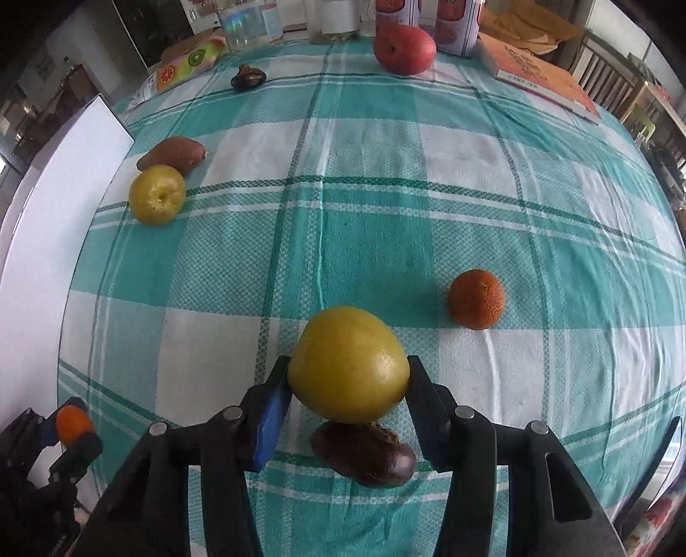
The distance between the lens and the point at column 458, row 446 is 0.064 m.
From the look of it, the point at column 405, row 479 is 0.086 m from the camera.
The point at column 468, row 273 sits 0.125 m from the camera.
The point at column 509, row 306 appears at a camera distance of 0.139 m.
Going straight from the point at column 458, row 446 to the point at column 509, row 306 covers 0.107 m.
In this image, the depth of the point at column 493, row 319 is roughly 0.122 m.
